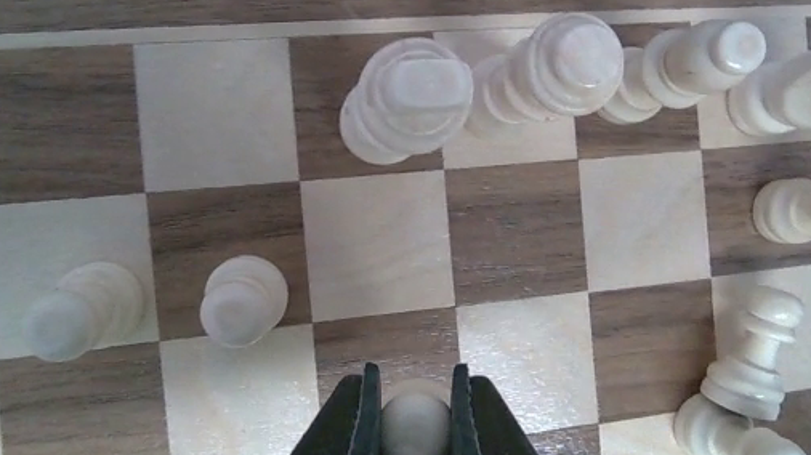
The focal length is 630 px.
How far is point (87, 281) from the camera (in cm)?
11.3
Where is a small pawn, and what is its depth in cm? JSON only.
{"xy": [93, 308], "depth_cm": 10.3}
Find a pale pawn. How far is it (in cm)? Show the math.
Location: (741, 383)
Edges: (736, 412), (773, 289)
Apparent size = sqrt((773 - 736)^2 + (412 - 289)^2) = 128 px
True size: about 2.7 cm
Depth = focal length * true size / apparent size = 630 * 2.7 / 128 = 13.3 cm
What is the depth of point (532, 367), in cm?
13.9
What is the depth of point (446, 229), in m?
0.135
